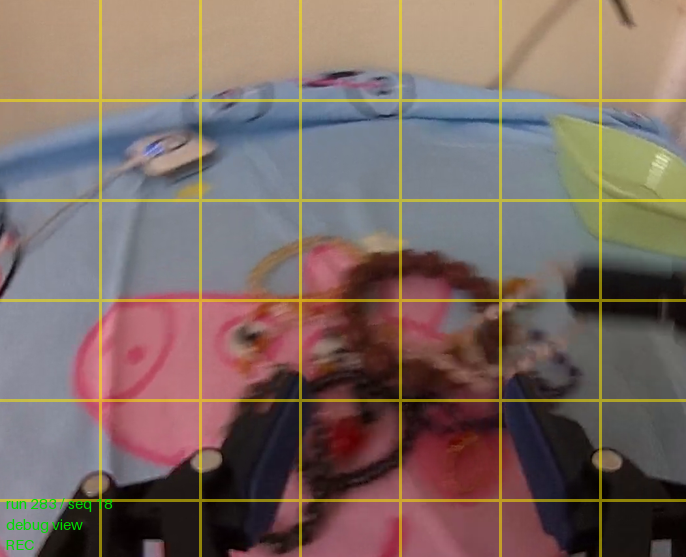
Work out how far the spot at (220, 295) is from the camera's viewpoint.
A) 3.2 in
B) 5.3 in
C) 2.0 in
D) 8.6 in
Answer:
D
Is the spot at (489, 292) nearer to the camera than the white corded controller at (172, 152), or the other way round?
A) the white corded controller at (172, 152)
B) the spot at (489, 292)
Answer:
B
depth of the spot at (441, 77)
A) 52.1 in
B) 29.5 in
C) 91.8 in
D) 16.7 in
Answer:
D
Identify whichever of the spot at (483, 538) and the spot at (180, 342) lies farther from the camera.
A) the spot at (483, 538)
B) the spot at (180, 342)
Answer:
B
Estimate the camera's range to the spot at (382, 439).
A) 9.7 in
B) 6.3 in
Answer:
B
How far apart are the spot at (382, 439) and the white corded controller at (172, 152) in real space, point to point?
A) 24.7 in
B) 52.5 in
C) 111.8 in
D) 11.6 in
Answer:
D
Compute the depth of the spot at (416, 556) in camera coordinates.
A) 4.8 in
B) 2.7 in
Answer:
A
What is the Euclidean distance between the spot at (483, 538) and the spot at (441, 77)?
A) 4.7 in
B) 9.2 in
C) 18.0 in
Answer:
C
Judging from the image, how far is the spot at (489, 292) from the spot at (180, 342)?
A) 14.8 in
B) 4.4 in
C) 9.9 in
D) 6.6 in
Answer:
D
